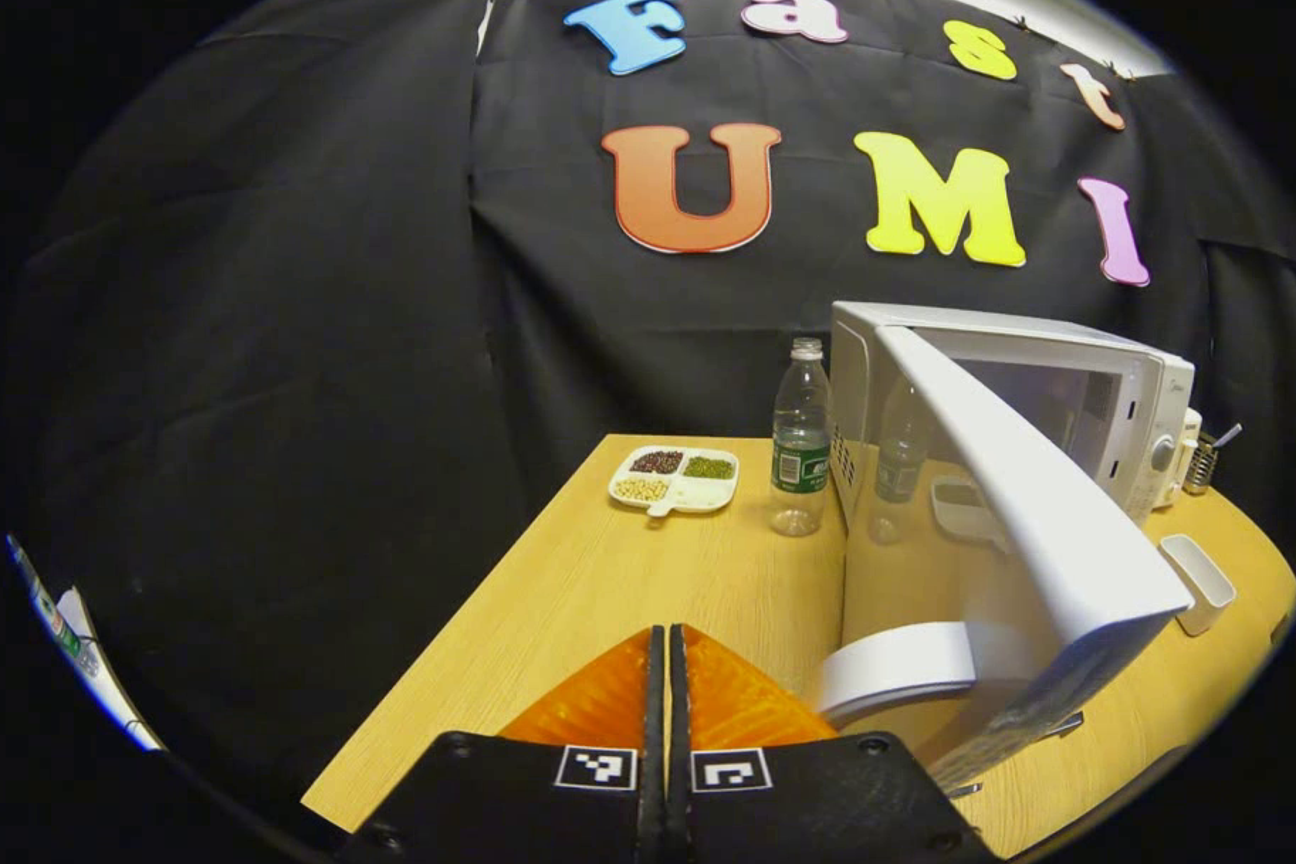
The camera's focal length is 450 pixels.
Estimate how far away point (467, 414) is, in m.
0.68
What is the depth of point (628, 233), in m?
0.67
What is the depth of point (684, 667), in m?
0.11
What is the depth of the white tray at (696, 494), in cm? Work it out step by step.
True size ≈ 15.4 cm
Edge pixels: (611, 480), (738, 480)
Size in pixels = 738 − 611 = 127 px
Distance = focal length × true size ÷ size in pixels = 450 × 15.4 ÷ 127 = 54.6 cm
